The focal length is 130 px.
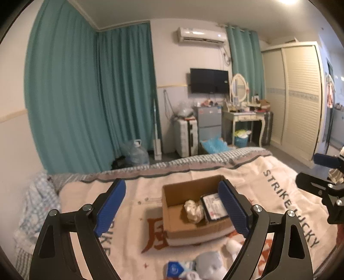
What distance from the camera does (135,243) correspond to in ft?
1.081

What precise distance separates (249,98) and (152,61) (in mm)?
1918

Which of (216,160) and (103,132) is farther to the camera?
(103,132)

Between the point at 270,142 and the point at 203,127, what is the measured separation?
1.639 m

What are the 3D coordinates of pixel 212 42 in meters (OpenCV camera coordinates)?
(0.725, -1.783, 1.712)

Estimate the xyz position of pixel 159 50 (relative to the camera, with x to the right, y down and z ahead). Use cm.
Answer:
(-18.5, -155.5, 179.3)

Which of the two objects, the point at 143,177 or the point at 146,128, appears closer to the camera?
the point at 143,177

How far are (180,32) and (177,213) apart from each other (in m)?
2.333

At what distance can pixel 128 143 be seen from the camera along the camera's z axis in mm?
2078

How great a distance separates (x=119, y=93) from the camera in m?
1.965

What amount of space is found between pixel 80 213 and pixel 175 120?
1.973 metres

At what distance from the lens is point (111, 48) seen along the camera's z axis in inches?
64.49

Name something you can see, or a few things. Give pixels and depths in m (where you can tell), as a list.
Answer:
- open cardboard box (172, 222): 0.399 m
- blue-patterned cloth (36, 200)
- grey-white glove (210, 266)
- blue-and-white pack (175, 268)
- white label (215, 207): 0.373 m
- small white plush (233, 246): 0.259 m

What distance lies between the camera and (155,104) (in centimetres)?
212.5

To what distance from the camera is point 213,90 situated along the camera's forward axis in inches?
81.75

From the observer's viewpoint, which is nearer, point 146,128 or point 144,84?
point 144,84

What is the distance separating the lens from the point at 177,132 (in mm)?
2052

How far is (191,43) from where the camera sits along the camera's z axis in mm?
1786
